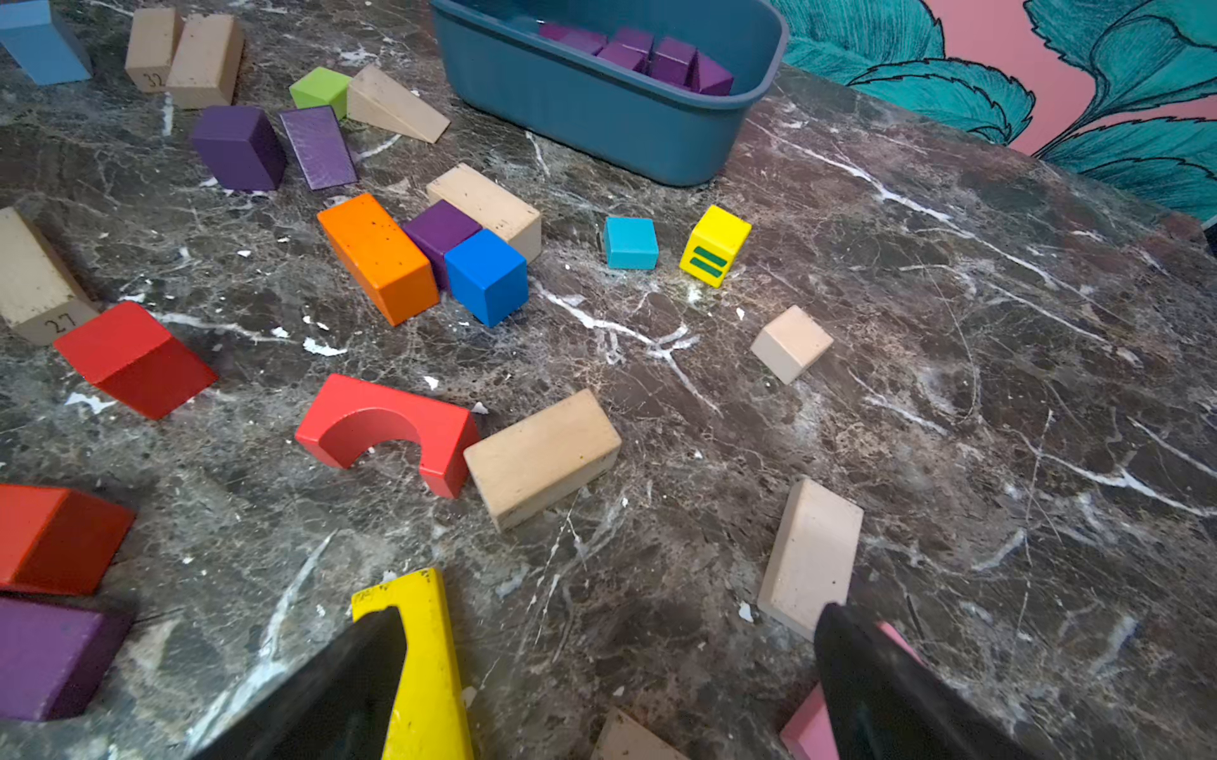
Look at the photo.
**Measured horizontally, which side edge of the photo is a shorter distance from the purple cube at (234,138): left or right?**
Left.

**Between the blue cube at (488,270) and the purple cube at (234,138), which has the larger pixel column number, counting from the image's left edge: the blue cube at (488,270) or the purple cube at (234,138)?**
The blue cube.

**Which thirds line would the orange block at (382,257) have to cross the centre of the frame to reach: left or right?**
Right.

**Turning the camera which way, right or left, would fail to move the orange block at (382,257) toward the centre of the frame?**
Right.

